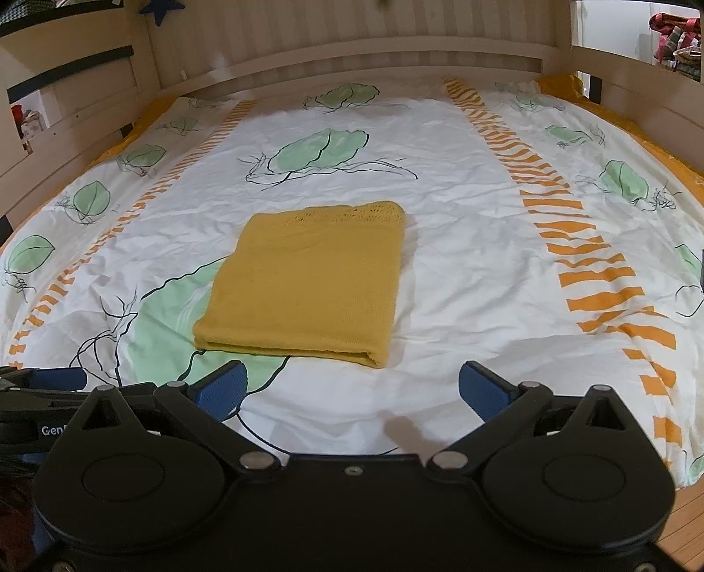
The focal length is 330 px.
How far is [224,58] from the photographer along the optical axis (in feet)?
3.738

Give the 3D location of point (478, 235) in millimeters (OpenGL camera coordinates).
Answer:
(146, 62, -372)

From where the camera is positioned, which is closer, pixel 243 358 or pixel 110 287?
pixel 243 358

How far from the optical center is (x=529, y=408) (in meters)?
0.072

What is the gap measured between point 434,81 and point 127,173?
1131mm

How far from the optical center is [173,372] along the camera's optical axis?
10.87 inches

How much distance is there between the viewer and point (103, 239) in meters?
0.553

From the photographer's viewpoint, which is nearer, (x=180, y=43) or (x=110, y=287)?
(x=110, y=287)

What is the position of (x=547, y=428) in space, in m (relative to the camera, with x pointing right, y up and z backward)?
(0.054, -0.040, -0.075)

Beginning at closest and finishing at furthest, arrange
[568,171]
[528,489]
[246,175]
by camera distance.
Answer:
[528,489] < [568,171] < [246,175]

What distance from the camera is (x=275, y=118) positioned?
97.9 cm

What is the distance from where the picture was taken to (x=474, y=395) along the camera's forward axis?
110 mm

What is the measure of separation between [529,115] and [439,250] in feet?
2.337

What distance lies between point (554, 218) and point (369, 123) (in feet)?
1.916

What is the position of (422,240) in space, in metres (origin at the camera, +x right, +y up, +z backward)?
(0.077, 0.055, -0.377)

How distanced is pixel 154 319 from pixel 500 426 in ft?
1.274

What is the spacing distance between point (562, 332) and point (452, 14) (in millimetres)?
1386

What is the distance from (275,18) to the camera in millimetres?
1023

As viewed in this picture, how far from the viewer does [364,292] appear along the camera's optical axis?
0.300 meters

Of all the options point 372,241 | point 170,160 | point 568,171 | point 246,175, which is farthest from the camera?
point 170,160

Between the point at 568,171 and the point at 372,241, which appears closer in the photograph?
the point at 372,241

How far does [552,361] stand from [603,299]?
13.8 centimetres

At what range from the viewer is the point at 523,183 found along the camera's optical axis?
456 mm
